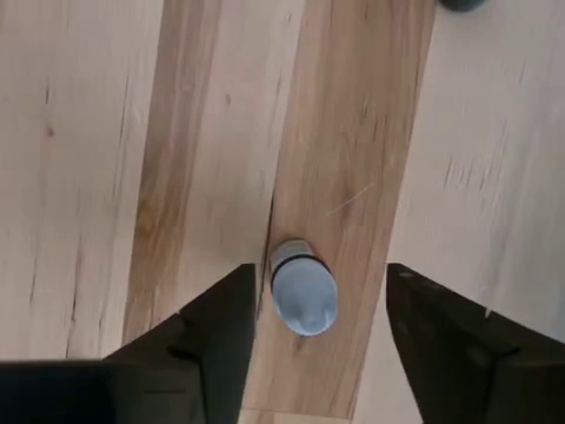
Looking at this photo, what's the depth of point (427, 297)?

8.0 cm.

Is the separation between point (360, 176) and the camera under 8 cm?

No.

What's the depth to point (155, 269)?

13.2 cm.

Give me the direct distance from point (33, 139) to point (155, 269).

5.8 cm.

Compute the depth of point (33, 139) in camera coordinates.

12.4 cm.

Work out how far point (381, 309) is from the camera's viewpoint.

13.9 cm.

